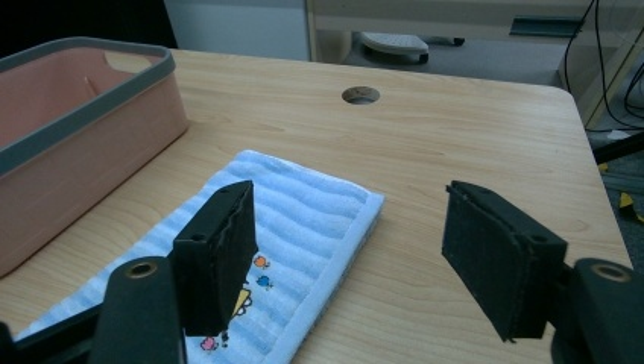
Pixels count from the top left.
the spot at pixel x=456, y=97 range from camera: 40.9 cm.
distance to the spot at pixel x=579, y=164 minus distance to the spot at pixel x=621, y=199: -70.6 cm.
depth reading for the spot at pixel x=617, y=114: 135.0 cm.
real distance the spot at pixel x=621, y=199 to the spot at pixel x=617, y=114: 55.6 cm.
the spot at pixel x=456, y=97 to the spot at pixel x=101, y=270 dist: 41.1 cm.
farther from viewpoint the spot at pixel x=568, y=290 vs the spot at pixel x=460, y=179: The spot at pixel x=460, y=179.
